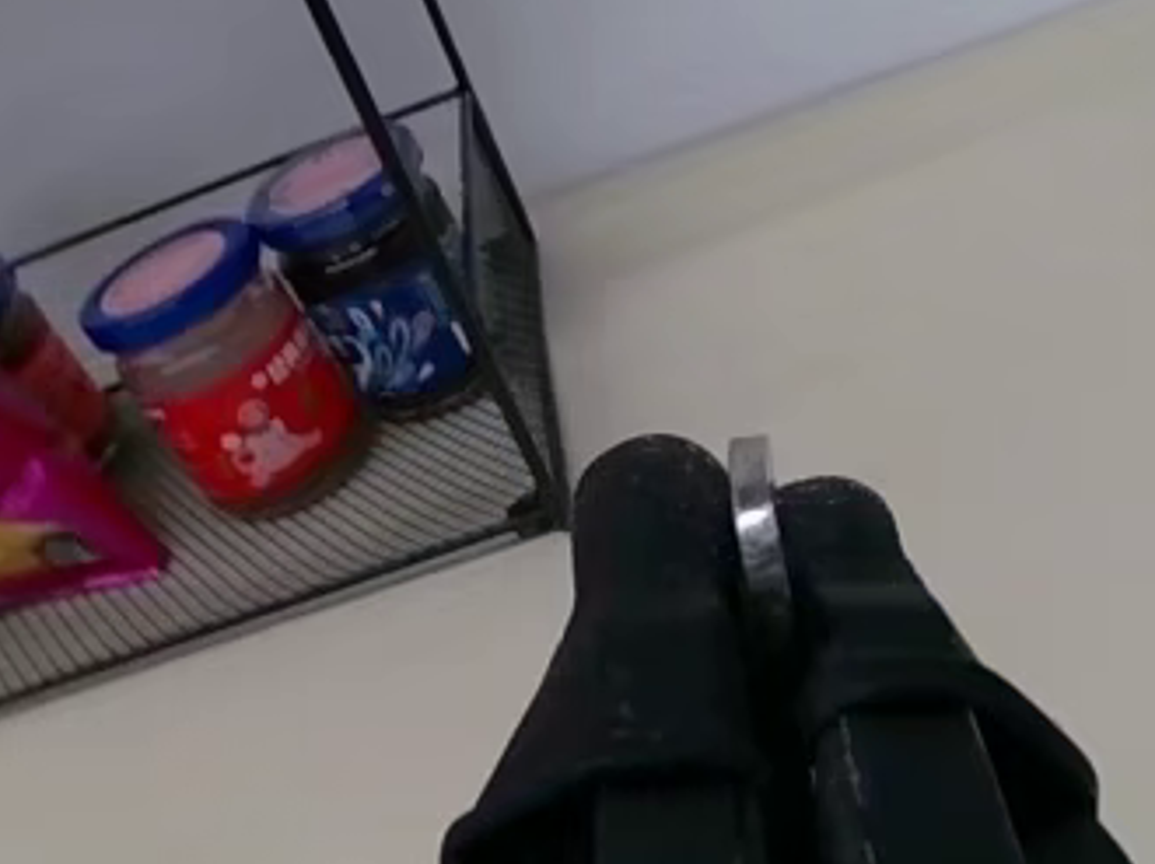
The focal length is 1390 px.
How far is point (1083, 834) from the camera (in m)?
0.069
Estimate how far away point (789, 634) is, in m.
0.082
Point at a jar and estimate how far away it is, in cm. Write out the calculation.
Location: (222, 358)
Edge pixels: (145, 248), (310, 495)
Apparent span = sqrt((310 - 145)**2 + (495 - 248)**2) = 297 px
Physical span ~ 9.3 cm
Distance from the camera = focal length * physical span / apparent span = 1390 * 9.3 / 297 = 43.5 cm
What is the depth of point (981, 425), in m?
0.366
